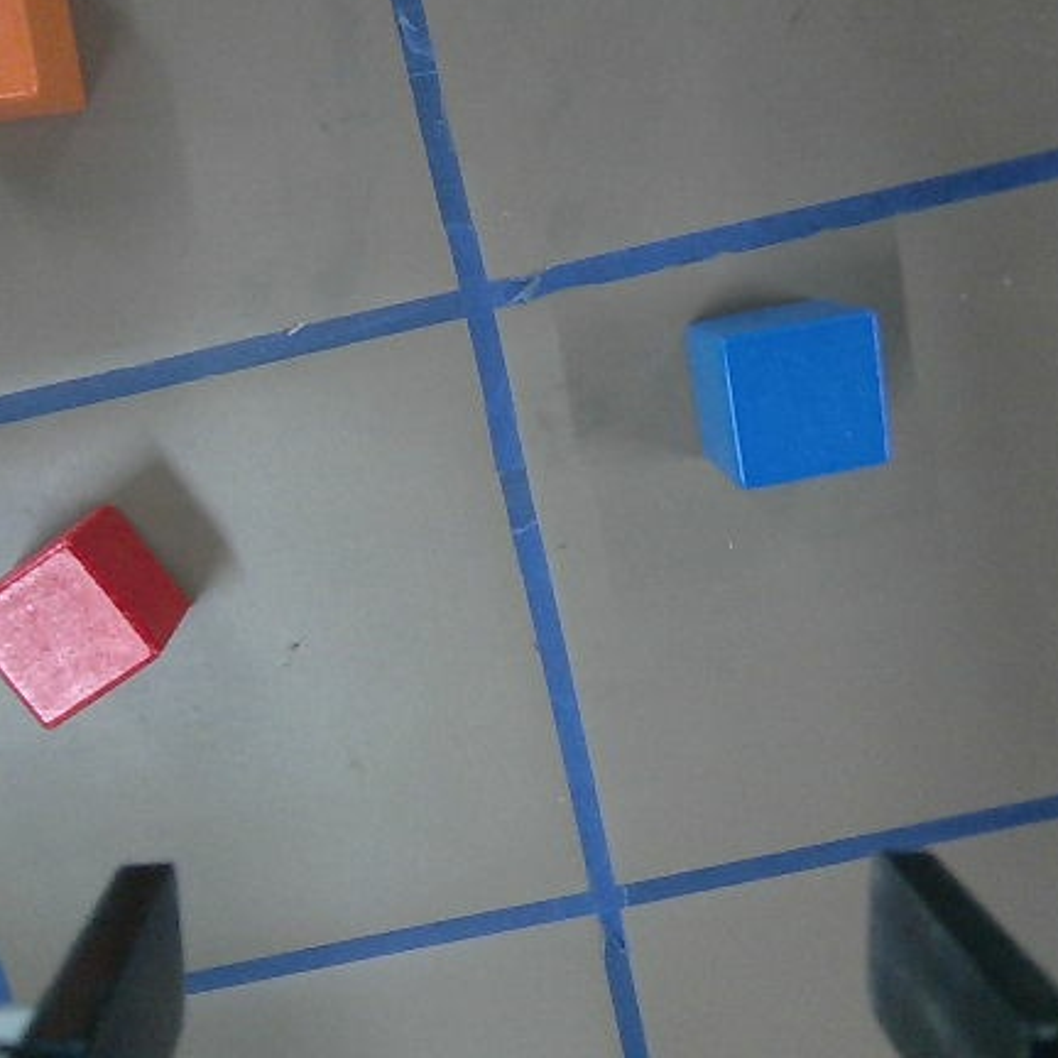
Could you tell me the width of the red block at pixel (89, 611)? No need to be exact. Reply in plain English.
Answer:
The estimated width of the red block at pixel (89, 611) is 0.06 m.
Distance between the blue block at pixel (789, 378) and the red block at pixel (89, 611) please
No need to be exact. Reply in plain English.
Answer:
The red block at pixel (89, 611) lies at a distance from the blue block at pixel (789, 378) of about 0.23 m.
